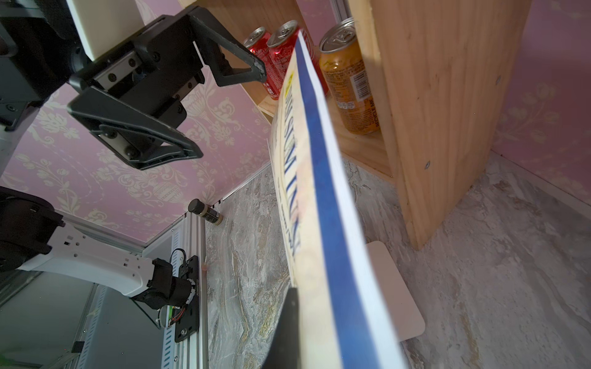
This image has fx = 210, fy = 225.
| the gold can located at (341, 60) forward separation from fingertips along the tool axis | 17.5 cm. |
| required lateral move for the gold can located at (341, 60) | Right. |
